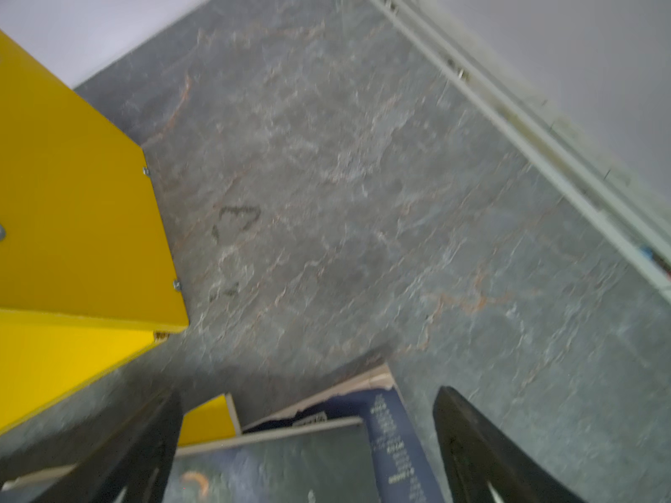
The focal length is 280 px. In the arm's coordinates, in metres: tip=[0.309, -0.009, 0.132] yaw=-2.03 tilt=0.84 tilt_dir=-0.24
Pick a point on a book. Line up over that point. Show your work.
Book: pixel (365, 397)
Spot straight below the gripper: (344, 374)
Offset right in the picture ≈ 0.016 m
Offset up in the picture ≈ -0.011 m
Picture right, in the arm's axes = (cos(yaw), sin(yaw)) = (cos(-2.03), sin(-2.03)) = (-0.443, -0.896)
Picture up, in the arm's axes = (-sin(yaw), cos(yaw)) = (0.896, -0.443)
Move = offset right × picture right + offset up × picture up = 0.016 × (-0.443, -0.896) + (-0.011) × (0.896, -0.443) = (-0.017, -0.009) m
Target = tip + move = (0.309, -0.009) + (-0.017, -0.009) = (0.292, -0.018) m
Distance to move = √((-0.017)² + (-0.009)²) = 0.019 m
Lined up before moving (within 0.02 m)? 0.019 < 0.02, so yes
